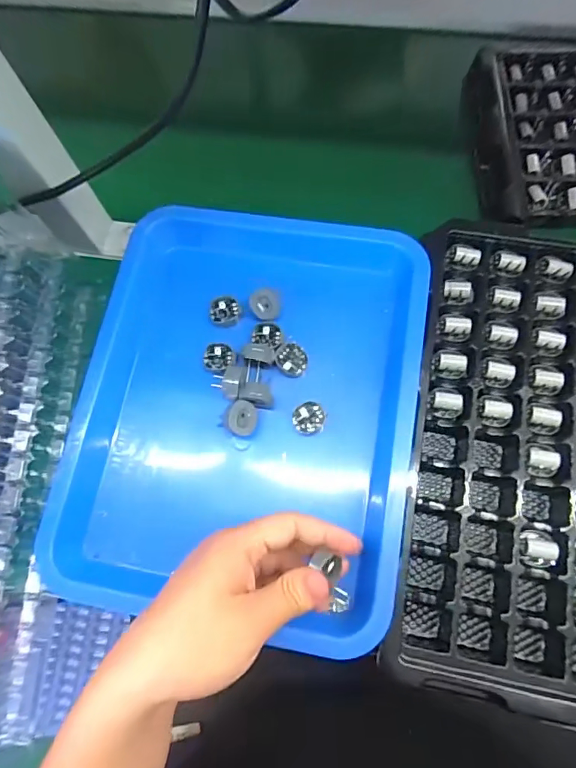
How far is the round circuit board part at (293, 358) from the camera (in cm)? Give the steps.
Edges: (291, 342), (291, 378)
True span: about 3.0 cm
Span in the image = 378 - 342 = 36 px
Focal length: about 460 px
Distance from the camera = focal length * true span / span in the image = 460 * 3.0 / 36 = 38.3 cm
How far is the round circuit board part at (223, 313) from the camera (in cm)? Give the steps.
Edges: (209, 311), (240, 311)
True span: about 2.8 cm
Span in the image = 240 - 209 = 31 px
Distance from the camera = focal length * true span / span in the image = 460 * 2.8 / 31 = 41.5 cm
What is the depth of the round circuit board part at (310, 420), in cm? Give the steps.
Edges: (308, 401), (308, 435)
True span: about 2.8 cm
Span in the image = 435 - 401 = 34 px
Distance from the camera = focal length * true span / span in the image = 460 * 2.8 / 34 = 37.9 cm
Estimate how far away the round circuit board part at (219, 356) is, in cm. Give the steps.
Edges: (203, 359), (235, 359)
True span: about 2.7 cm
Span in the image = 235 - 203 = 32 px
Distance from the camera = focal length * true span / span in the image = 460 * 2.7 / 32 = 38.8 cm
